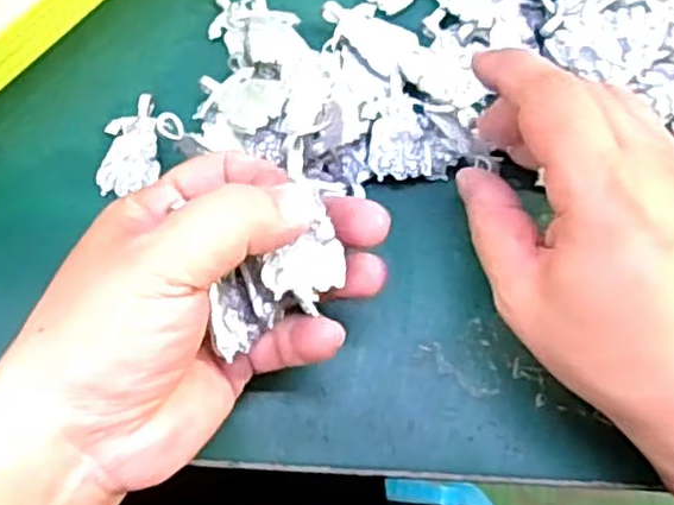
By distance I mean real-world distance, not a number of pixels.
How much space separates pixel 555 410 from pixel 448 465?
4.3 centimetres

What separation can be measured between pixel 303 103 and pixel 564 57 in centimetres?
11.2

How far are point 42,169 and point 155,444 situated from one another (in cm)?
13.7

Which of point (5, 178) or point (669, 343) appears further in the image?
point (5, 178)

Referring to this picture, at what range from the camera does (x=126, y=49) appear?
321 mm

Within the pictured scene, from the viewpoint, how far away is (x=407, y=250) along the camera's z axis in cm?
30.7

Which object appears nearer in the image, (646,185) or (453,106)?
(646,185)

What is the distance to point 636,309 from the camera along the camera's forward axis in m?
0.227

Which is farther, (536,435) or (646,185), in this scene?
(536,435)

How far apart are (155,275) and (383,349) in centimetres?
11.3

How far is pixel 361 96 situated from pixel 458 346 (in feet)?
0.339

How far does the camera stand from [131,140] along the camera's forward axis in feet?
0.993

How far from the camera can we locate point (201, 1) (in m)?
0.330

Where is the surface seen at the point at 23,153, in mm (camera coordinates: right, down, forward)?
(-127, -40, 305)

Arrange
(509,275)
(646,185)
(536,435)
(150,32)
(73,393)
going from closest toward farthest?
1. (73,393)
2. (646,185)
3. (509,275)
4. (536,435)
5. (150,32)

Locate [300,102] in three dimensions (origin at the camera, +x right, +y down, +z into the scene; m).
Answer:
(-0.014, -0.055, 0.283)

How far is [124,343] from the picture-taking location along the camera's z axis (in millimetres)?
201

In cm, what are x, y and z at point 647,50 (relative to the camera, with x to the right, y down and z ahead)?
(12.3, -8.1, 31.5)

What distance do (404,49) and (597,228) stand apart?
0.133 metres

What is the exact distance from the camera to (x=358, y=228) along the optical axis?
0.245m

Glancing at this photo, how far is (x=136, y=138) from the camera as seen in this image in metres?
0.303

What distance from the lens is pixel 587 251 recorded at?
0.750 ft

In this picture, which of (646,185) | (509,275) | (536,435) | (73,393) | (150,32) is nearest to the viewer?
(73,393)
